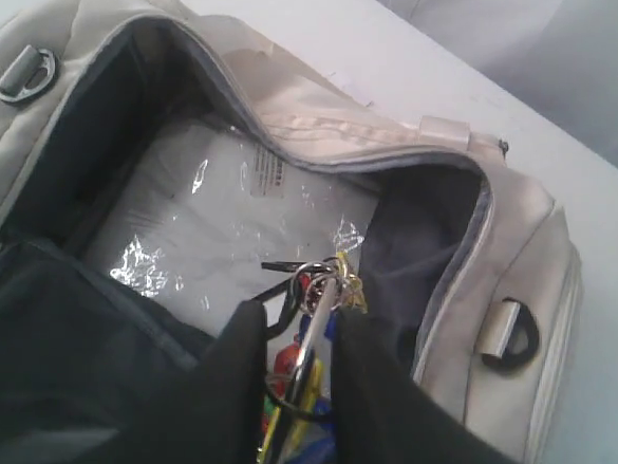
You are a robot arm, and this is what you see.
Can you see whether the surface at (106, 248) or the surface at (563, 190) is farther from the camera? surface at (563, 190)
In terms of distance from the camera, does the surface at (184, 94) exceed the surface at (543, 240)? yep
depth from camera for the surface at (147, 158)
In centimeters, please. 46.5
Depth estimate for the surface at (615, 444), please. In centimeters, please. 51.7
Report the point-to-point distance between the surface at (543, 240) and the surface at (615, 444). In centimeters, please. 28.4
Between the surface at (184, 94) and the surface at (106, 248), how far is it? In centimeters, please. 15.7
